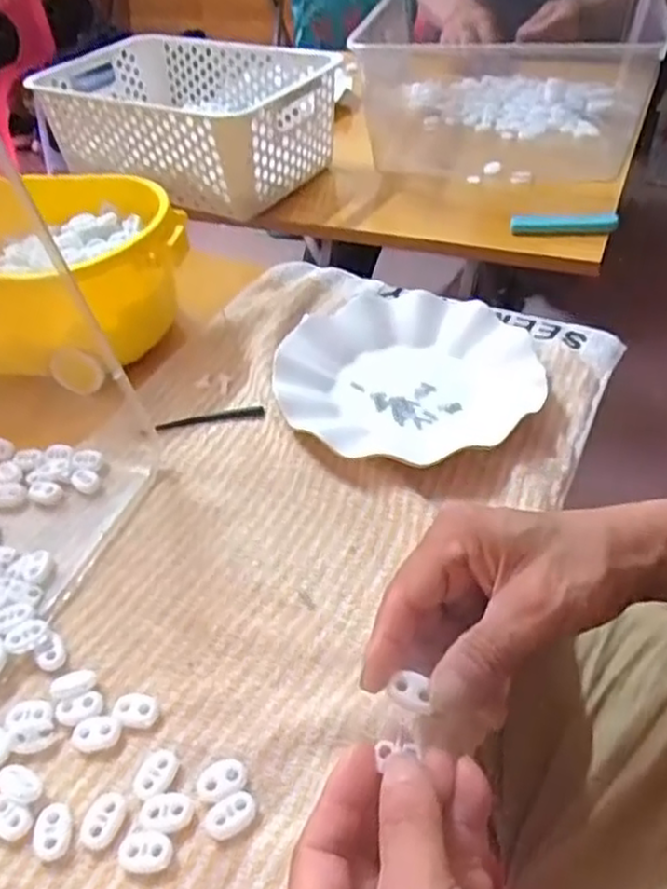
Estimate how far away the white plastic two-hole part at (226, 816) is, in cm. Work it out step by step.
Edges: (206, 832), (254, 800)
Physical size: about 2.6 cm
Size in the image = sqrt((254 - 206)^2 + (832 - 800)^2) = 58 px
Focal length: about 710 px
Distance from the camera = focal length * physical size / size in the image = 710 * 2.6 / 58 = 31.8 cm
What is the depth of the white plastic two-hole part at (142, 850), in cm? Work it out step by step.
Edges: (118, 852), (173, 852)
Physical size: about 2.4 cm
Size in the image = 173 - 118 = 55 px
Distance from the camera = focal length * physical size / size in the image = 710 * 2.4 / 55 = 31.0 cm
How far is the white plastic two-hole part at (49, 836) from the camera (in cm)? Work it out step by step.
Edges: (55, 802), (49, 863)
Physical size: about 2.6 cm
Size in the image = sqrt((55 - 49)^2 + (863 - 802)^2) = 61 px
Distance from the camera = focal length * physical size / size in the image = 710 * 2.6 / 61 = 30.3 cm
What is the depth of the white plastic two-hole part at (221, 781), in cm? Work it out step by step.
Edges: (196, 792), (245, 767)
Physical size: about 2.5 cm
Size in the image = sqrt((245 - 196)^2 + (792 - 767)^2) = 55 px
Distance from the camera = focal length * physical size / size in the image = 710 * 2.5 / 55 = 32.3 cm
